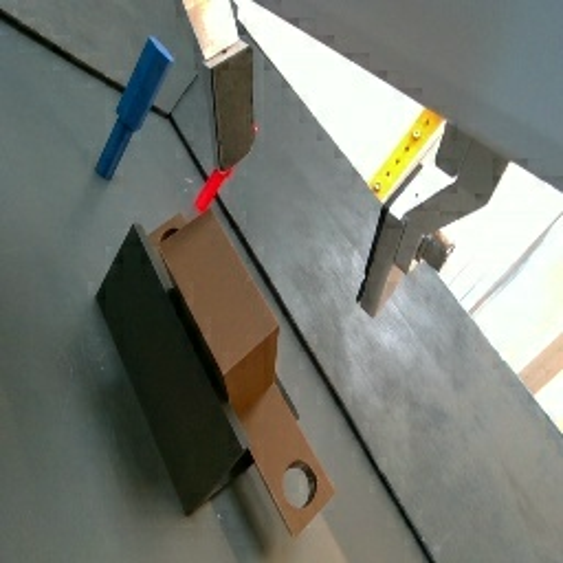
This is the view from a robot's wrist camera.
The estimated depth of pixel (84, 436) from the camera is 165 millimeters.
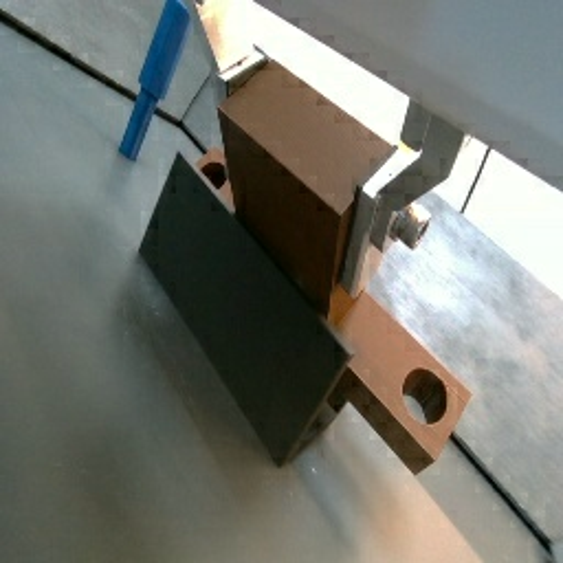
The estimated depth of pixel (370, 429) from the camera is 224 millimeters.
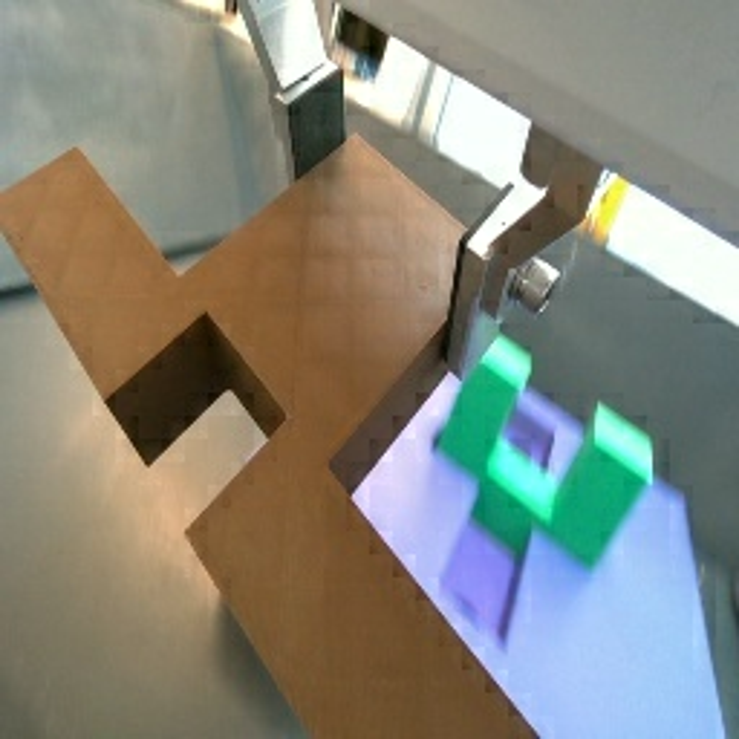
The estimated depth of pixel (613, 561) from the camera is 261 millimeters.
